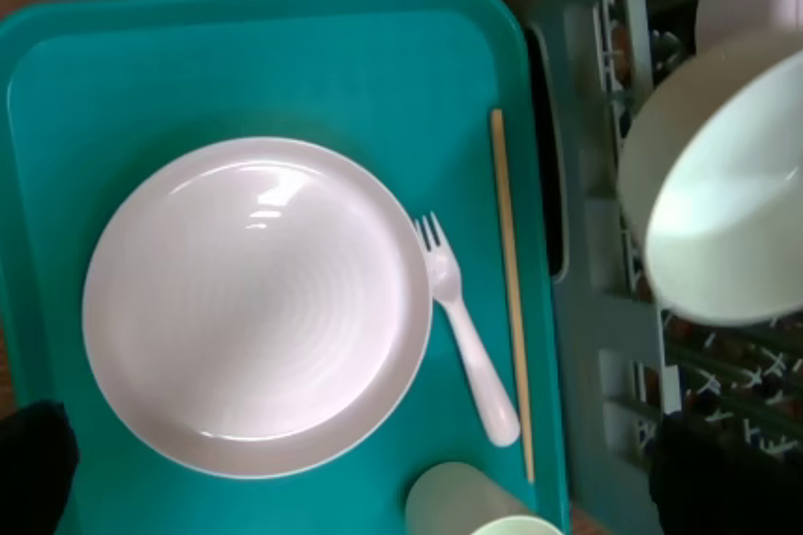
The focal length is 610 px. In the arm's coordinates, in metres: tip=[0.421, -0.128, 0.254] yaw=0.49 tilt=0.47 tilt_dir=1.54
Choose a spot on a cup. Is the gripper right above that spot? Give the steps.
Cup: pixel (465, 517)
Spot straight below the gripper: (250, 254)
Gap right in the image ≈ 0.103 m
Gap up in the image ≈ -0.130 m
Image right, in the arm's axes = (cos(yaw), sin(yaw)) = (cos(0.49), sin(0.49)) = (0.882, 0.471)
Image up, in the arm's axes = (-sin(yaw), cos(yaw)) = (-0.471, 0.882)
Move = gap right × image right + gap up × image up = 0.103 × (0.882, 0.471) + (-0.130) × (-0.471, 0.882) = (0.152, -0.066) m
Goal = tip + move = (0.421, -0.128) + (0.152, -0.066) = (0.573, -0.194) m
Length of the move = √(0.152² + (-0.066)²) = 0.166 m
Lined up (within 0.02 m)? 0.166 ≥ 0.02, so no
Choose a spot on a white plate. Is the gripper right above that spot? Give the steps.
White plate: pixel (261, 303)
Spot straight below the gripper: (250, 254)
Gap right in the image ≈ 0.006 m
Gap up in the image ≈ -0.028 m
Image right, in the arm's axes = (cos(yaw), sin(yaw)) = (cos(0.49), sin(0.49)) = (0.882, 0.471)
Image up, in the arm's axes = (-sin(yaw), cos(yaw)) = (-0.471, 0.882)
Move = gap right × image right + gap up × image up = 0.006 × (0.882, 0.471) + (-0.028) × (-0.471, 0.882) = (0.018, -0.022) m
Goal = tip + move = (0.421, -0.128) + (0.018, -0.022) = (0.439, -0.150) m
Length of the move = √(0.018² + (-0.022)²) = 0.028 m
Lined up (within 0.02 m)? 0.028 ≥ 0.02, so no
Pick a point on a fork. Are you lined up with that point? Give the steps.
Fork: pixel (498, 416)
Spot straight below the gripper: (250, 254)
Gap right in the image ≈ 0.151 m
Gap up in the image ≈ -0.103 m
Image right, in the arm's axes = (cos(yaw), sin(yaw)) = (cos(0.49), sin(0.49)) = (0.882, 0.471)
Image up, in the arm's axes = (-sin(yaw), cos(yaw)) = (-0.471, 0.882)
Move = gap right × image right + gap up × image up = 0.151 × (0.882, 0.471) + (-0.103) × (-0.471, 0.882) = (0.182, -0.020) m
Goal = tip + move = (0.421, -0.128) + (0.182, -0.020) = (0.603, -0.148) m
Length of the move = √(0.182² + (-0.020)²) = 0.183 m
Lined up (within 0.02 m)? 0.183 ≥ 0.02, so no
